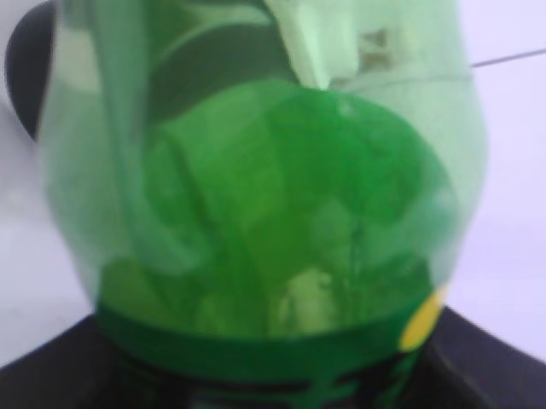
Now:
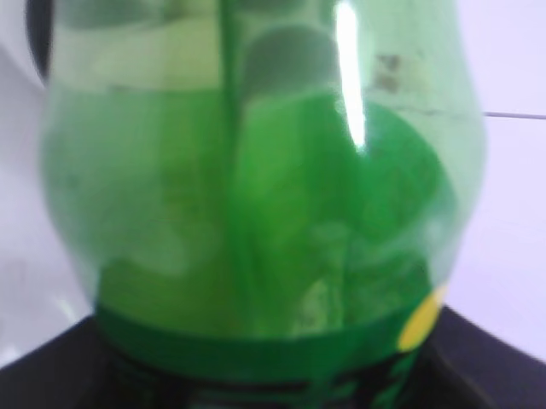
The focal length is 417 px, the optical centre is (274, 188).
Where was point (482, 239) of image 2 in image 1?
[520, 176]
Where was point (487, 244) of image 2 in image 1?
[527, 178]
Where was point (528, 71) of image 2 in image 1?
out of view
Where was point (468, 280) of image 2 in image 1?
[519, 221]
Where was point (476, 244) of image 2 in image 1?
[516, 183]
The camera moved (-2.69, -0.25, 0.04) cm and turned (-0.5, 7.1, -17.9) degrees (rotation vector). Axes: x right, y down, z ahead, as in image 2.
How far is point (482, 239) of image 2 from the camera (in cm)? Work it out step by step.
Same point in image 1: (520, 176)
Lens distortion: small
Corrected for the turn = (520, 176) rotated by (0.5, -7.1, 17.9) degrees = (448, 237)
Shift in x = 448 - 482 = -34 px
Pixels from centre = 448 - 274 = 174 px
Depth = (focal length * move right - pixels from centre * move ahead) / shift = (417 * (-2.69) - 174 * 0.04) / (-34) = (-1121.73 - 6.96) / (-34) = -1128.69 / (-34) = 33.2 cm
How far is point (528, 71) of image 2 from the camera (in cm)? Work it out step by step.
Same point in image 1: out of view, so can't triangulate
Estimated depth ≈ 31.0 cm
